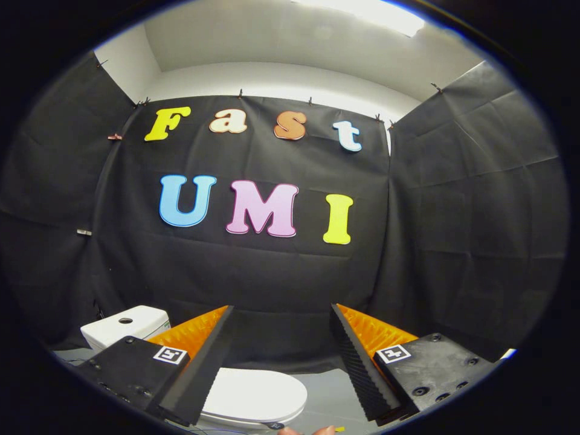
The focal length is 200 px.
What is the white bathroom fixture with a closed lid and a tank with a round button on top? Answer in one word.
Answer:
Toilet
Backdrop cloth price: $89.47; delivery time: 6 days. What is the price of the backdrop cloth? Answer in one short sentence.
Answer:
The backdrop cloth costs $89.47.
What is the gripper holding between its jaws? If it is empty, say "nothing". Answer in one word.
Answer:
Nothing
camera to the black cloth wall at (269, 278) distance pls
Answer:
95.8 cm
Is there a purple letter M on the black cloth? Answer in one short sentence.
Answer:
Yes, there is a purple letter M on the black cloth.
